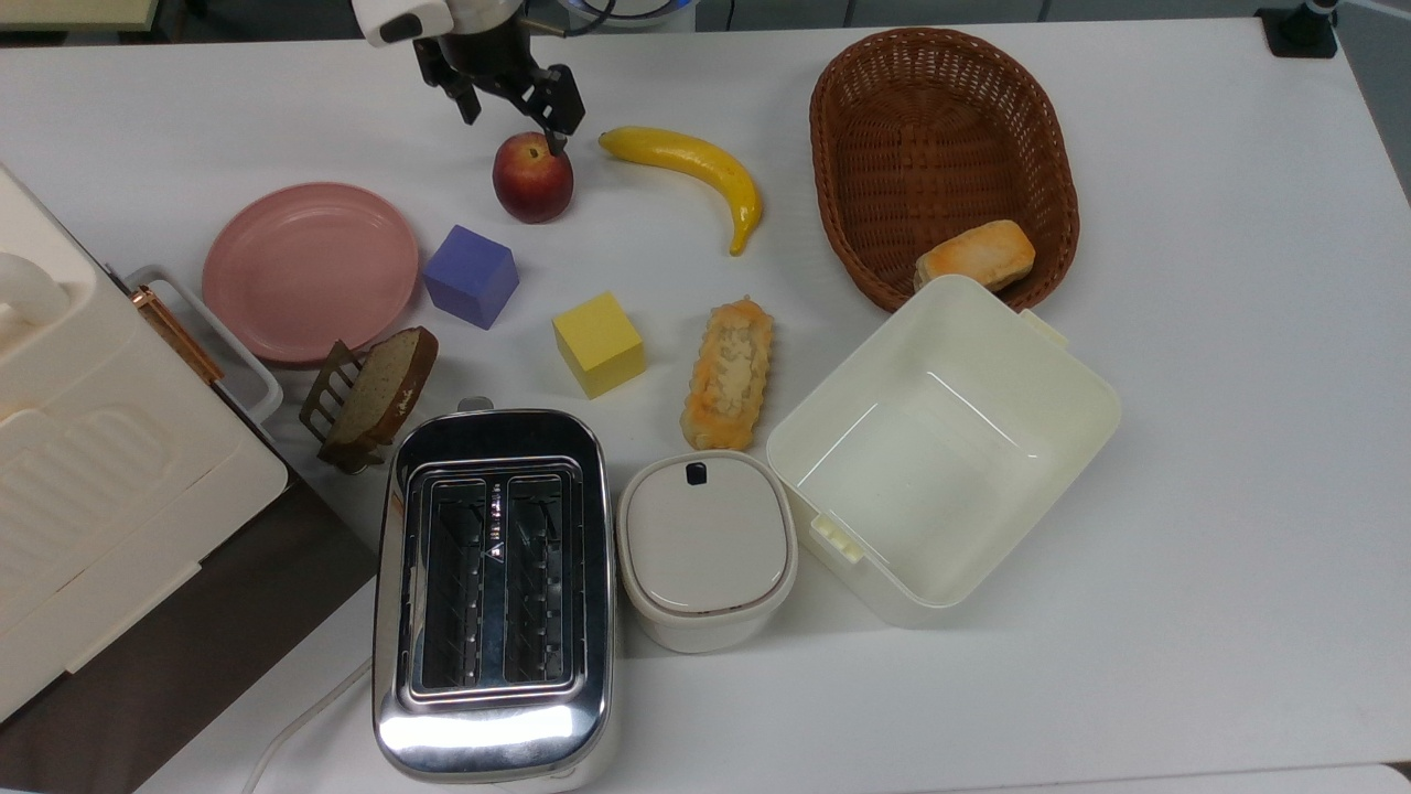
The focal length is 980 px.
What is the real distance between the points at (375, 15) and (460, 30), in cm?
6.7
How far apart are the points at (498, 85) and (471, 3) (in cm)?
10.8
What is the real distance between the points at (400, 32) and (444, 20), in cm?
3.5
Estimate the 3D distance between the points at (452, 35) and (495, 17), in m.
0.042
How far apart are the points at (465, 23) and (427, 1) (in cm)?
3.3
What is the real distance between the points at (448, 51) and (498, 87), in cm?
5.7
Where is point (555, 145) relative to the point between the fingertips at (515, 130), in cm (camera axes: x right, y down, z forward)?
4.1, 2.0, -2.4
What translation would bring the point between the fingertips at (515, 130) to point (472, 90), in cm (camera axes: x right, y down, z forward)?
-3.8, -3.4, -1.2
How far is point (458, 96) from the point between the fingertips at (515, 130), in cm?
5.9
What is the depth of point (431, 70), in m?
0.873
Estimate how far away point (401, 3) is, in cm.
72.4
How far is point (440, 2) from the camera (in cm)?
72.4
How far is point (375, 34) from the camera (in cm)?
73.8
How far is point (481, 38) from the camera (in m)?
0.770
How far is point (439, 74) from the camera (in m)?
0.888
